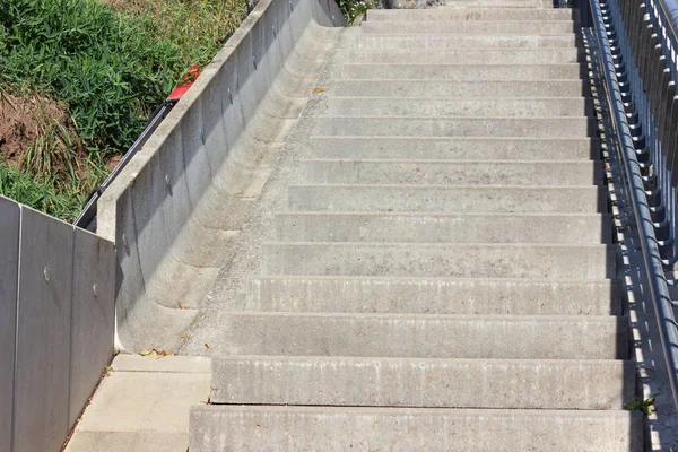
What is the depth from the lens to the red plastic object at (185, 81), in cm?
832.8
